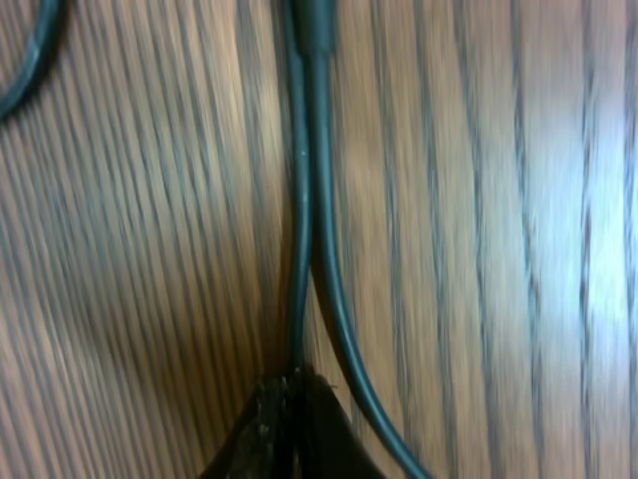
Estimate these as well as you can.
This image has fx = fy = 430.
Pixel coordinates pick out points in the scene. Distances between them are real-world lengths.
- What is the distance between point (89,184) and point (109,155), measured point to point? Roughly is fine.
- 8 millimetres
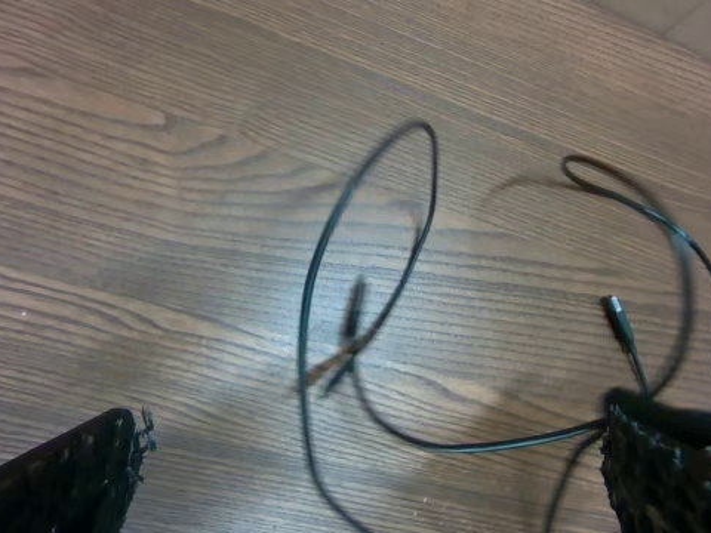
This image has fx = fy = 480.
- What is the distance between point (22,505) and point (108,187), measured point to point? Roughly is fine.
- 277 millimetres
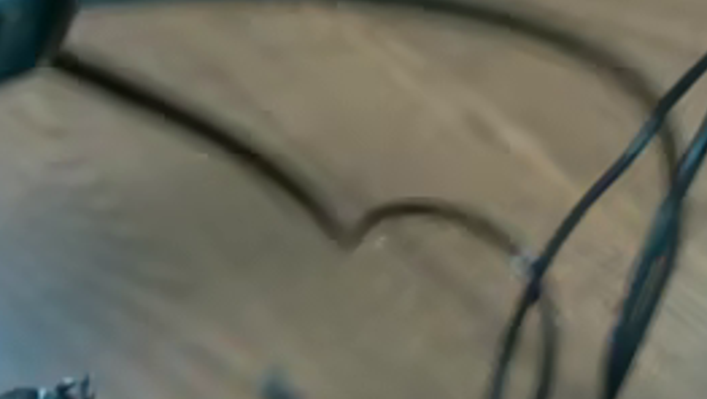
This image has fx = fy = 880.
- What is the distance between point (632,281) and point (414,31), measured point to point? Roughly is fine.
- 203 millimetres
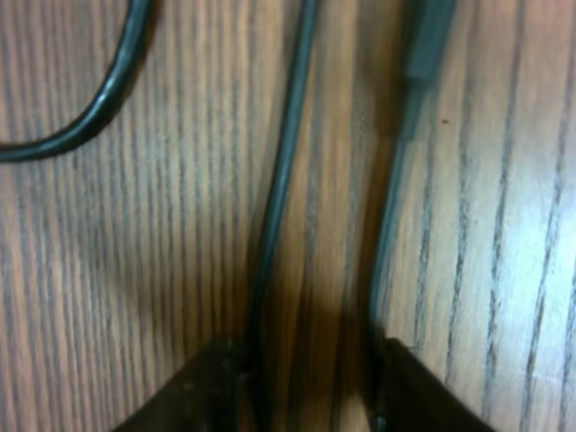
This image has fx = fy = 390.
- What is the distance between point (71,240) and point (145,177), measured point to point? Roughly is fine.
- 25 millimetres
